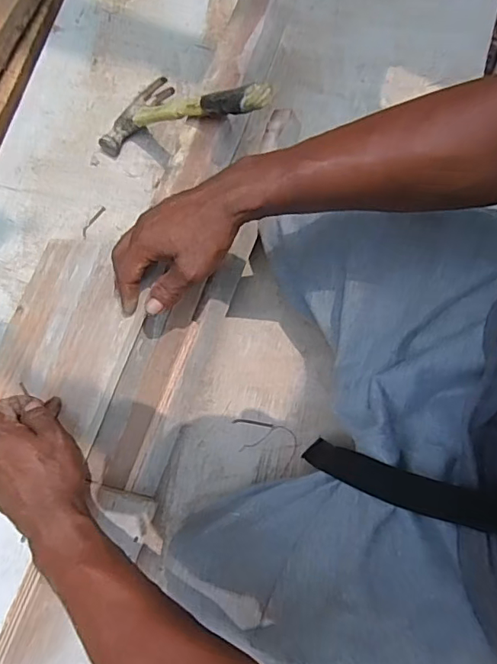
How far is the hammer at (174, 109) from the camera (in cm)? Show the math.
Edges: (97, 143), (269, 85)
True size parallel to the image plane: about 20.9 cm
Size in the image = sqrt((269 - 97)^2 + (143 - 85)^2) = 182 px
Focal length: about 500 px
Depth = focal length * true size / size in the image = 500 * 20.9 / 182 = 57.4 cm
